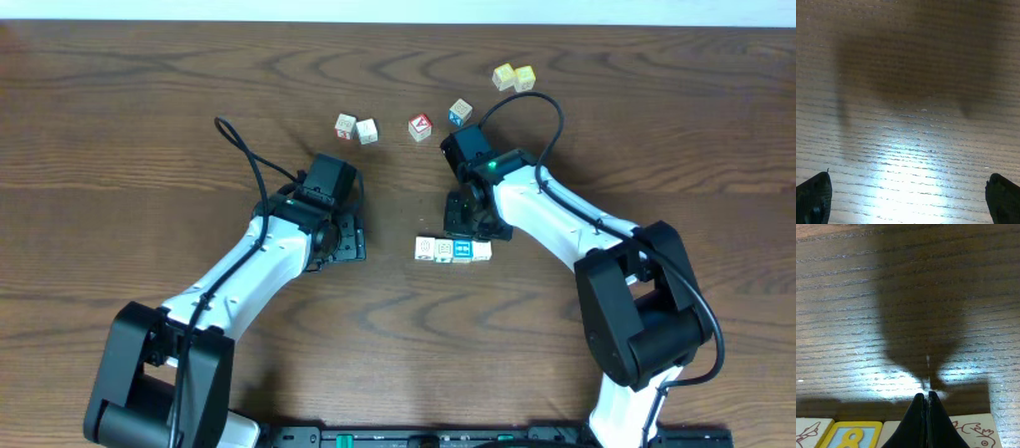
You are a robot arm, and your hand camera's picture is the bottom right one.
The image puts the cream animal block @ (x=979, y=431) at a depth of four inches.
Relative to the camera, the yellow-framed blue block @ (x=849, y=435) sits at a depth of four inches.
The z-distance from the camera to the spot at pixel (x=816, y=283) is four inches.
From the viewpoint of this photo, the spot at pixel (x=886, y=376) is four inches away.
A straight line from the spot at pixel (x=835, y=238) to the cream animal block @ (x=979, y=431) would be four inches long.
